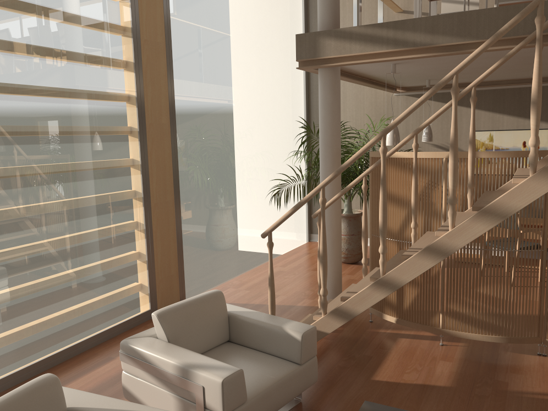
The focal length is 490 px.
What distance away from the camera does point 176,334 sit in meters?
3.06

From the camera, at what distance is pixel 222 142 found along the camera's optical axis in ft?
19.6

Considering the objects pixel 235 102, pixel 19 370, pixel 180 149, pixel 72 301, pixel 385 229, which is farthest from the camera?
pixel 235 102

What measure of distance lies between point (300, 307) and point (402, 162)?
1.95m

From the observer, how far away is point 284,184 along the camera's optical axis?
6820 millimetres

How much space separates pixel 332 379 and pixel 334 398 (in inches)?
10.6

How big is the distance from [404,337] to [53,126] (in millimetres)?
3449

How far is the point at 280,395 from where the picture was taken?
9.47 feet

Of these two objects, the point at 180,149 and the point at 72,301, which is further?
the point at 180,149

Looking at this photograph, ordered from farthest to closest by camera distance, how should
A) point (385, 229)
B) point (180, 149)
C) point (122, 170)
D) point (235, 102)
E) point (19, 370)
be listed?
point (235, 102) → point (180, 149) → point (122, 170) → point (19, 370) → point (385, 229)

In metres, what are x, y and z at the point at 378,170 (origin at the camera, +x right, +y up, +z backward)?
(0.94, 0.31, -4.41)

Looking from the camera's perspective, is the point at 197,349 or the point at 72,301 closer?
the point at 197,349

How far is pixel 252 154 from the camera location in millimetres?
6625

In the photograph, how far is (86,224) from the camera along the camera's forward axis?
4.19 metres

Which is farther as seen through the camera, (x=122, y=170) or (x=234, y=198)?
(x=234, y=198)

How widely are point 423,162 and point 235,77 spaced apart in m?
3.01

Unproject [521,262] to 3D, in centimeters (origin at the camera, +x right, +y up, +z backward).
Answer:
(195, -45, -383)

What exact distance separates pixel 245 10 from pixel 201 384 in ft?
16.7

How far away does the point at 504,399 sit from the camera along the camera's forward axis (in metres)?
3.30

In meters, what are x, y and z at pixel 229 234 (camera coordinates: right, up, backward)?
(-0.56, -0.37, -6.21)

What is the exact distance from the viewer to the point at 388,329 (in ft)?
14.9

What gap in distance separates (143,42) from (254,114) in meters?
2.18

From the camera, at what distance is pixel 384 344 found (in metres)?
4.21
